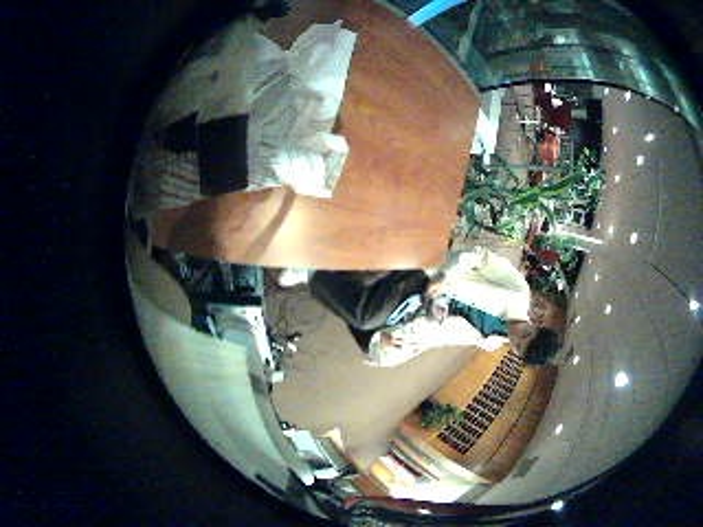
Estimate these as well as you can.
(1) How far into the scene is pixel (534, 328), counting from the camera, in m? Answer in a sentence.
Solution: Pixel (534, 328) sits 0.579 meters from the camera.
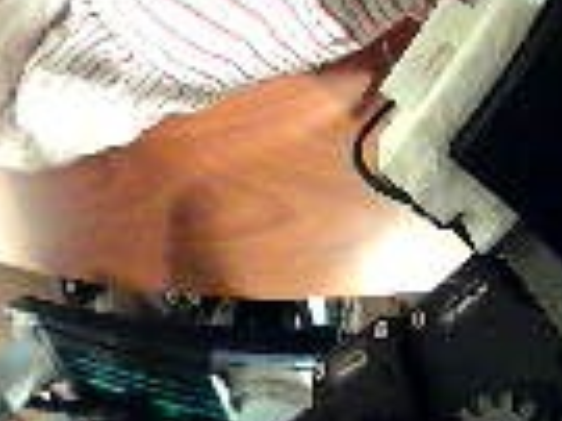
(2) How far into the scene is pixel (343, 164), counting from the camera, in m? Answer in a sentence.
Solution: Pixel (343, 164) sits 0.175 meters from the camera.
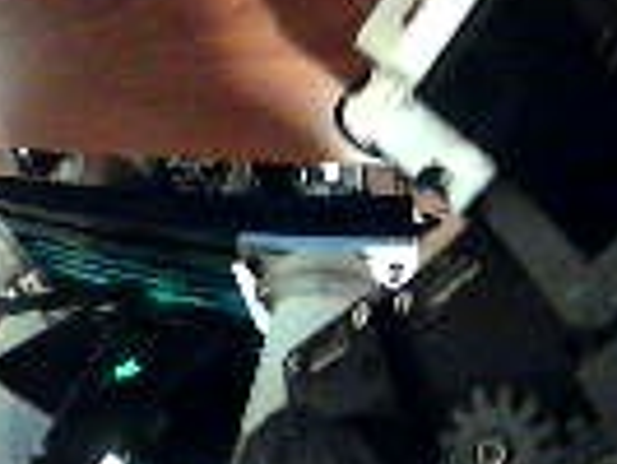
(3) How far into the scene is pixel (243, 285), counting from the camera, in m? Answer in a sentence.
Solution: Pixel (243, 285) sits 0.309 meters from the camera.
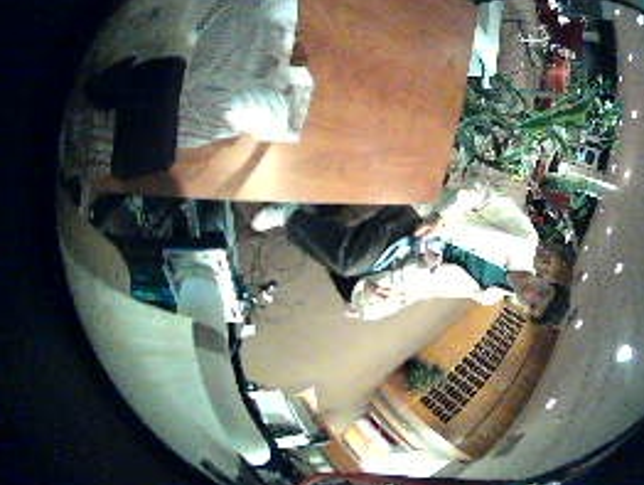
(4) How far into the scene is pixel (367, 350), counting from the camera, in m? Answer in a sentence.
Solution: Pixel (367, 350) sits 2.491 meters from the camera.
